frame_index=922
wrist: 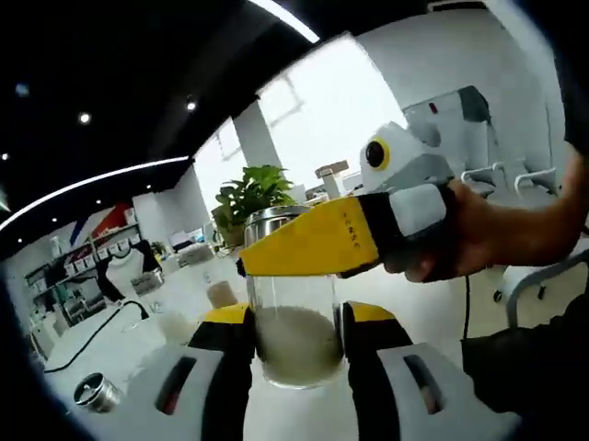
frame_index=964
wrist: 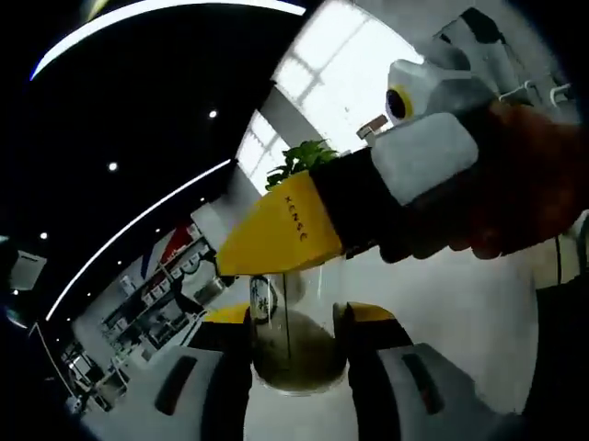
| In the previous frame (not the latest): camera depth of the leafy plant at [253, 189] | 0.9 m |
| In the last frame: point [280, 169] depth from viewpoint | 0.9 m |
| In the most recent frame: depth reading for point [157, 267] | 3.9 m |
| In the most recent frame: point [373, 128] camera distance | 1.5 m |
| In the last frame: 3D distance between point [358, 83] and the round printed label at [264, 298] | 2.4 m |
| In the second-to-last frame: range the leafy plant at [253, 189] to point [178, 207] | 4.9 m |
